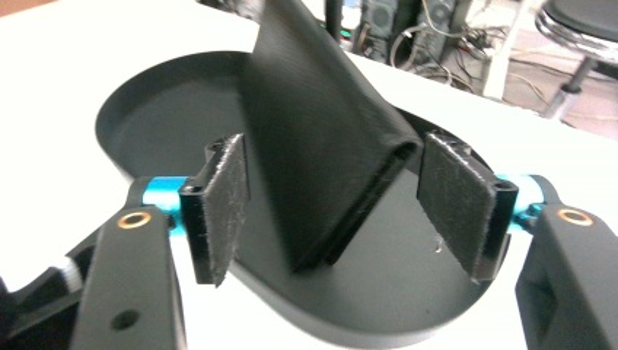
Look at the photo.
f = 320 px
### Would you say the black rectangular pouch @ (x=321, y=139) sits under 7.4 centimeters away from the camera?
Nope.

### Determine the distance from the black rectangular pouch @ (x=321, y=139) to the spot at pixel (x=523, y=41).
I get 208.0 centimeters.

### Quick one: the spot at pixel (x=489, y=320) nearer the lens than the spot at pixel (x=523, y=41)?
Yep.

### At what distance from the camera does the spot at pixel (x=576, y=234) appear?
Estimated at 6.4 centimeters.

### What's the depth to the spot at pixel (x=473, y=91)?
Maybe 138.9 centimeters.

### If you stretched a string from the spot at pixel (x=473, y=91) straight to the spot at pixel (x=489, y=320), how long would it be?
About 145.3 centimeters.

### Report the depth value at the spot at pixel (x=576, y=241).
It's 6.3 centimeters away.

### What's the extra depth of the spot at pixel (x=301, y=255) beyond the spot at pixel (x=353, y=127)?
Roughly 2.8 centimeters farther from the camera.

